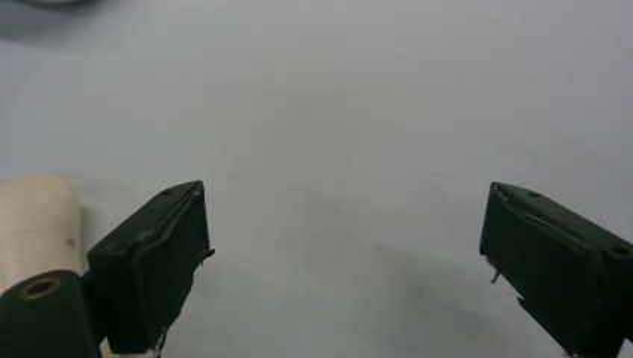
Is point (91, 82) located more distant from the camera compared to point (485, 269)?
yep
Depth reading at point (448, 205)?
approximately 14.2 centimeters
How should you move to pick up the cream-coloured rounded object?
Shift left, then grip it gently.
Give me the depth of the spot at (38, 224).
approximately 11.1 centimeters
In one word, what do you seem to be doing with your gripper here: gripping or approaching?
Approaching
Measure the straight-line distance from the spot at (38, 224) to point (545, 148).
approximately 21.3 centimeters
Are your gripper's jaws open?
Yes, they're apart.
